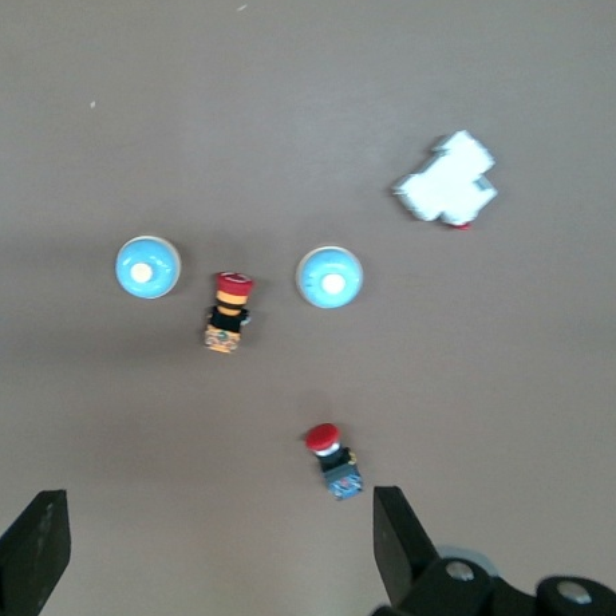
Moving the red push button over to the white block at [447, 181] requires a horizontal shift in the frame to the right.
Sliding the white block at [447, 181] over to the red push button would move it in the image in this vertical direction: down.
